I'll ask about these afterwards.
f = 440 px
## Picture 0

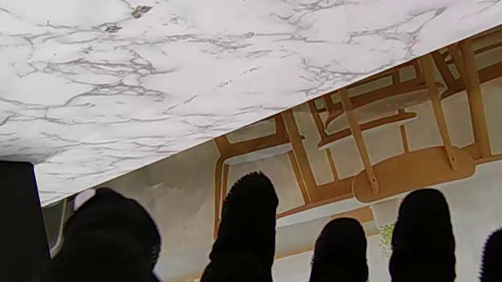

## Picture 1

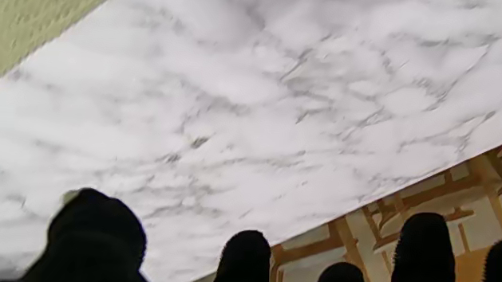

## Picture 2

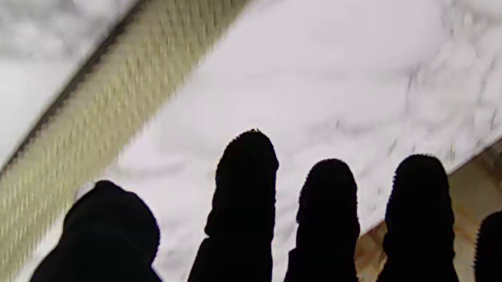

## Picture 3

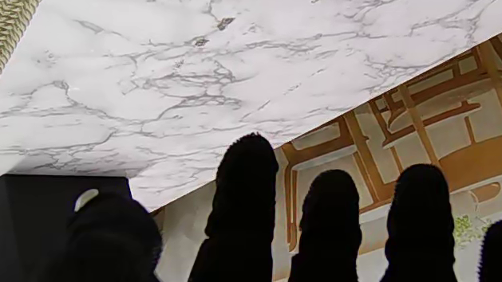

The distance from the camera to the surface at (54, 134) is 40.0 centimetres.
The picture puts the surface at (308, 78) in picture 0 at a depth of 44.7 centimetres.
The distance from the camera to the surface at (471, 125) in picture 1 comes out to 34.7 centimetres.
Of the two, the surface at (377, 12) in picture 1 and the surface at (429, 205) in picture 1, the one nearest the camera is the surface at (377, 12) in picture 1.
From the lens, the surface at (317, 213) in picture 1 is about 48.3 centimetres away.
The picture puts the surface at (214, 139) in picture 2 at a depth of 23.4 centimetres.
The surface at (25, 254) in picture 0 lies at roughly 49.5 centimetres from the camera.
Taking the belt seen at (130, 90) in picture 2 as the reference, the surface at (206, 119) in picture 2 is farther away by 4.1 centimetres.
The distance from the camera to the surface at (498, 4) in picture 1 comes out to 21.4 centimetres.
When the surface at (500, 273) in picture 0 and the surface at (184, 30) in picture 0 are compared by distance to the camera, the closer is the surface at (500, 273) in picture 0.
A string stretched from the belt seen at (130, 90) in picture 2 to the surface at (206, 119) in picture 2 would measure 4.8 centimetres.
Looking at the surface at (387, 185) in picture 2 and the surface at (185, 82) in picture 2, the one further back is the surface at (387, 185) in picture 2.
